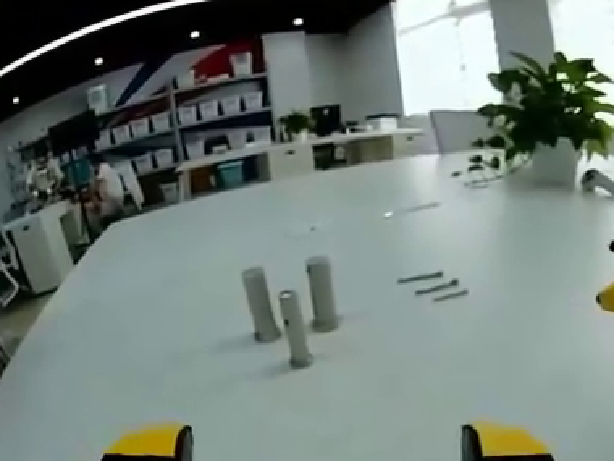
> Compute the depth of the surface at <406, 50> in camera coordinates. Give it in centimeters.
401 cm.
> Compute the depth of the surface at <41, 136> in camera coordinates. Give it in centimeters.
374 cm.
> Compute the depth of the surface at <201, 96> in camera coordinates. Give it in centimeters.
486 cm.
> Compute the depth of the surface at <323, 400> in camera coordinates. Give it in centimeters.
21 cm.
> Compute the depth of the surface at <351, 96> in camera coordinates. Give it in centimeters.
568 cm.
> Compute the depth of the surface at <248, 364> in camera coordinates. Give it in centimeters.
26 cm.
